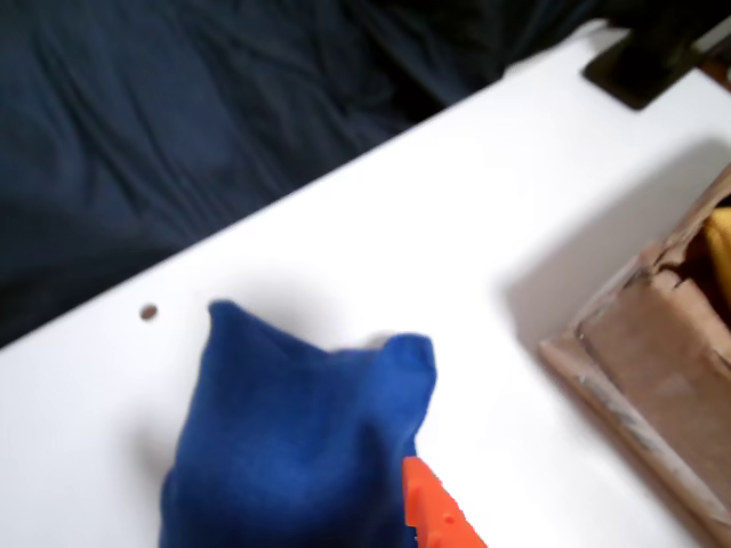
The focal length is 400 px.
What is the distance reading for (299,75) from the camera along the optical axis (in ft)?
0.91

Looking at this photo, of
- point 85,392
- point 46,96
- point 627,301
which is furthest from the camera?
point 46,96

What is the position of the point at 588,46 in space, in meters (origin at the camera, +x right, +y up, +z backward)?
(0.132, 0.137, -0.230)

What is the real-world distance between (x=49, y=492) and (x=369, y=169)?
7.95 inches

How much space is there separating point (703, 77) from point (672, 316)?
0.20 m

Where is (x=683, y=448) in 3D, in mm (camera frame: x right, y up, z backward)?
(96, -50, -118)

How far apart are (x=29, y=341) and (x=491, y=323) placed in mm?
214

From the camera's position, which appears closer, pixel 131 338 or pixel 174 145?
pixel 131 338

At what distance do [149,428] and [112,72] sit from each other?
0.666 ft

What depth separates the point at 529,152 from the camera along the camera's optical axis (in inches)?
8.11

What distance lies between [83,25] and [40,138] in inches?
2.94

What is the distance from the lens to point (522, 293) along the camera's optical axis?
7.08 inches

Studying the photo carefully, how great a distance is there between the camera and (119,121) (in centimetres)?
23.2

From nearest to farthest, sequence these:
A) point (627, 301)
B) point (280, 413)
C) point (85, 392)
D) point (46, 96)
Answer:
point (627, 301) → point (280, 413) → point (85, 392) → point (46, 96)

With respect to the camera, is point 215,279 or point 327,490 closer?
point 327,490

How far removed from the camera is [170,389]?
174mm

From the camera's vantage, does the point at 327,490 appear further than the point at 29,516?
No

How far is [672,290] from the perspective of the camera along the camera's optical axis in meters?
0.10

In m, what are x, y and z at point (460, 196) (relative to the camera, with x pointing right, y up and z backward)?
(0.050, 0.042, -0.199)

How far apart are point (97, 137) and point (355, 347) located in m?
0.20

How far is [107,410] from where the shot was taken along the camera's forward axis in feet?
0.56

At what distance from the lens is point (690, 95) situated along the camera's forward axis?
0.21 m

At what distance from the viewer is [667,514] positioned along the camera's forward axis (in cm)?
14.7
